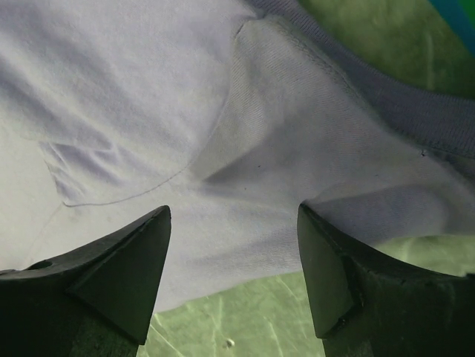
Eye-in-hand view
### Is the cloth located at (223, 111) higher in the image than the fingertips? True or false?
True.

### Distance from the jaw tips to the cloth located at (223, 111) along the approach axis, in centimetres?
About 3.2cm, forward only.

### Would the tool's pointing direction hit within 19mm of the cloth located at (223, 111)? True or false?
false

